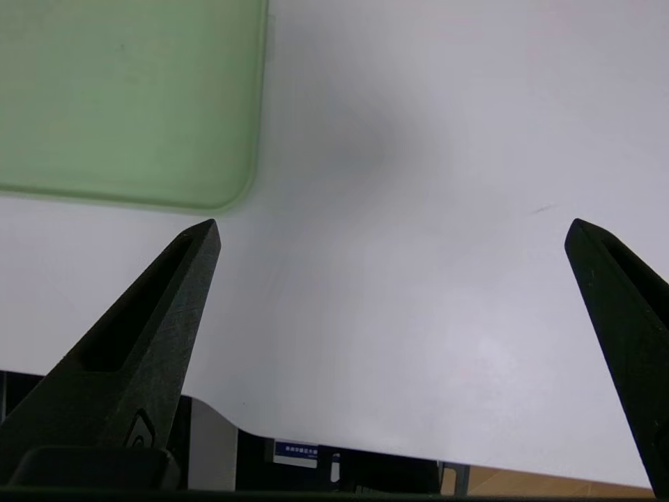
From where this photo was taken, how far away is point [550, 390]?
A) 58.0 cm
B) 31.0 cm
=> B
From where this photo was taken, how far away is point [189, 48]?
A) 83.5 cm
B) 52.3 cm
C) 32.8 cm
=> C
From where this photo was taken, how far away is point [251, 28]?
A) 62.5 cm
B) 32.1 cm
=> B
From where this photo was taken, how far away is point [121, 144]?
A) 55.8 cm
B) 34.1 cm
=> B
